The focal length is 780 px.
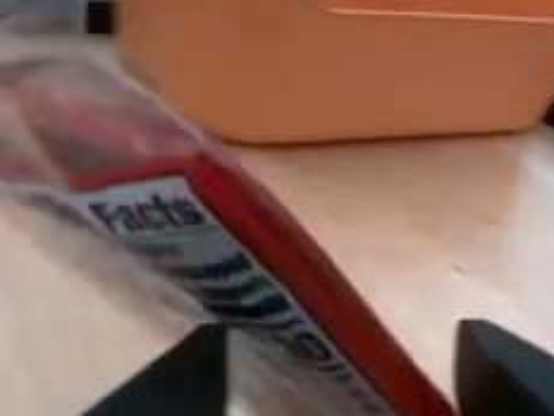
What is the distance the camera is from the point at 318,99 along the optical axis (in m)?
0.36

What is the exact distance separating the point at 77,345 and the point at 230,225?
0.535 ft

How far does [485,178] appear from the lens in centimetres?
39.5

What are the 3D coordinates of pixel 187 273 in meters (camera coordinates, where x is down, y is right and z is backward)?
(0.008, -0.011, -0.098)

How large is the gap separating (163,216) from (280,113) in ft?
0.88

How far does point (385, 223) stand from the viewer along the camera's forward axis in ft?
1.10

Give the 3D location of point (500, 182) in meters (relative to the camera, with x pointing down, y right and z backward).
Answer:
(-0.013, 0.113, -0.396)

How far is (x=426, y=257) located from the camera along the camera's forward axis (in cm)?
32.0

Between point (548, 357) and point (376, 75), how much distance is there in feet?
0.94

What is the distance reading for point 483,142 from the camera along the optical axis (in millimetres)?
434

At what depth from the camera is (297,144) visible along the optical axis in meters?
0.38

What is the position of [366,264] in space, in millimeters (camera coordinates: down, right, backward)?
(22, 35, -305)

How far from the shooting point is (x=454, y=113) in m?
0.41

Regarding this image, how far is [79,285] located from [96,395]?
0.05 m

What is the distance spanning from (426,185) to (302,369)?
0.28 metres

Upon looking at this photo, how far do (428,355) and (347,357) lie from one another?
179 millimetres

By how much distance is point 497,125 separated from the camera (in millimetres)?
434

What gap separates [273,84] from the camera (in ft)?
1.13
